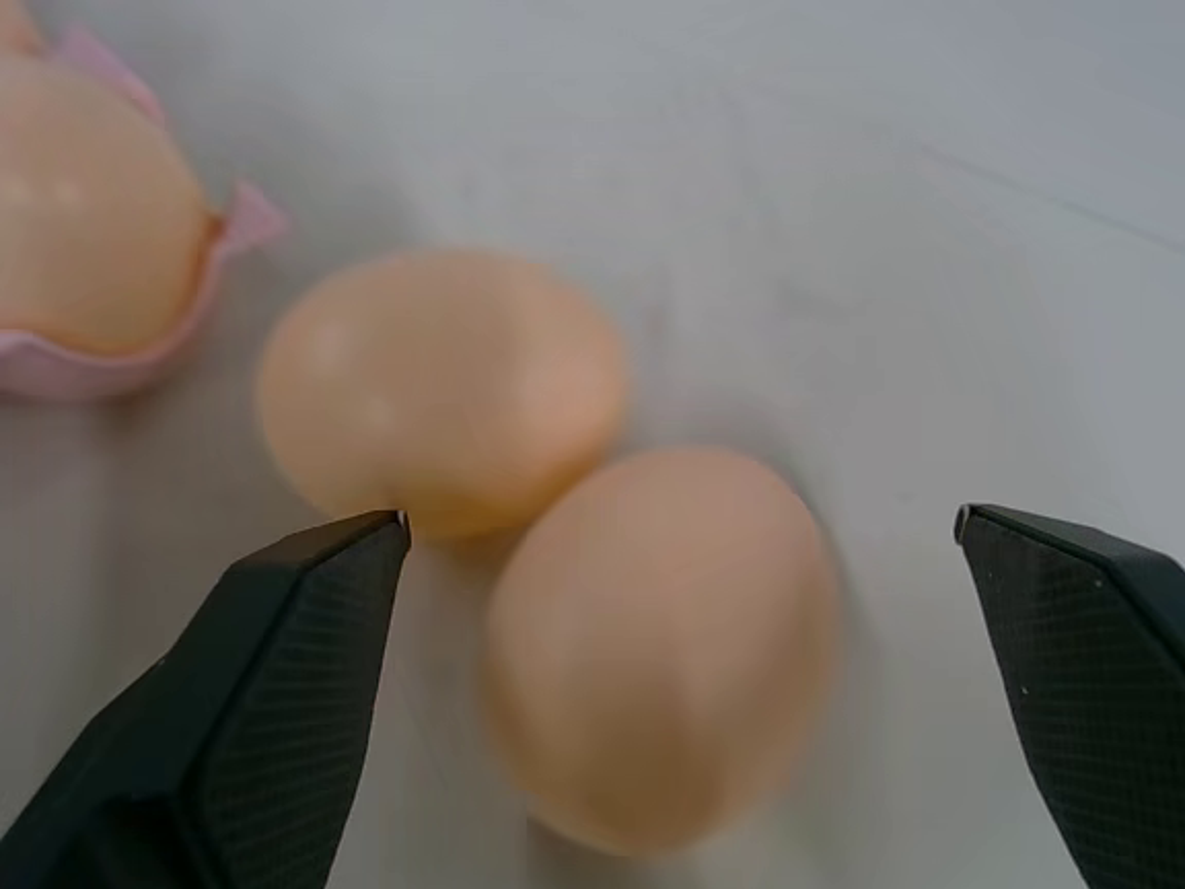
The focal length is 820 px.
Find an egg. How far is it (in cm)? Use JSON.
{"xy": [655, 667], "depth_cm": 9.5}
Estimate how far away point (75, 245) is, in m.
0.115
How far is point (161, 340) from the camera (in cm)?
12.4
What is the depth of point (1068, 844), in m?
0.079
